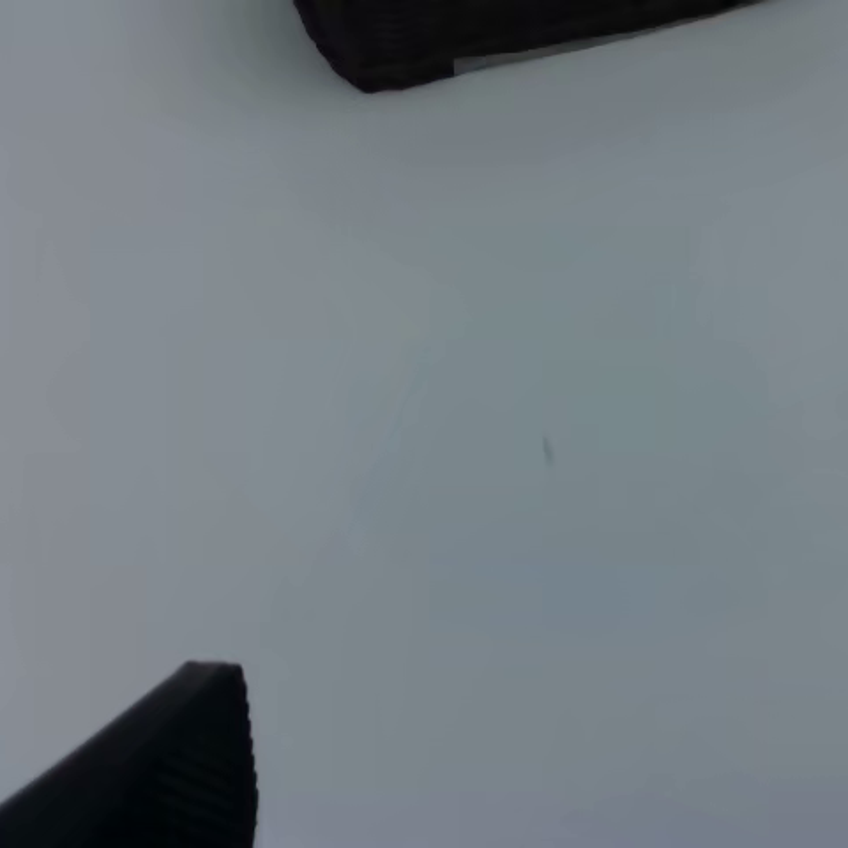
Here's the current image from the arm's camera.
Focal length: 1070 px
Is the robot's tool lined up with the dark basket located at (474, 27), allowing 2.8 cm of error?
No.
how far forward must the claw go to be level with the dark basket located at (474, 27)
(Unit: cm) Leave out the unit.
40.9
